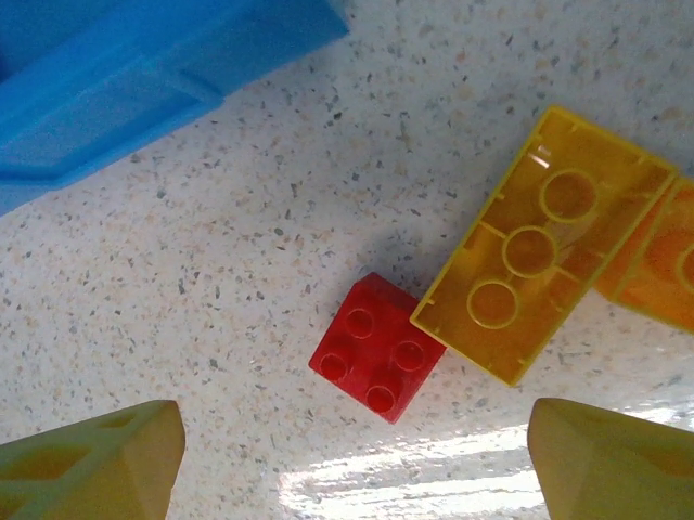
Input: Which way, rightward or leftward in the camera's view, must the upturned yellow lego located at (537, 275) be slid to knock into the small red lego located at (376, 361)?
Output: leftward
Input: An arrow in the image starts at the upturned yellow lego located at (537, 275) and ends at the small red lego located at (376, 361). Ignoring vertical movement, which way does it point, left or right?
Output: left
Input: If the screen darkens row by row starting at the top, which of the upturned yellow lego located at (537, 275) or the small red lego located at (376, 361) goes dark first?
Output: the upturned yellow lego
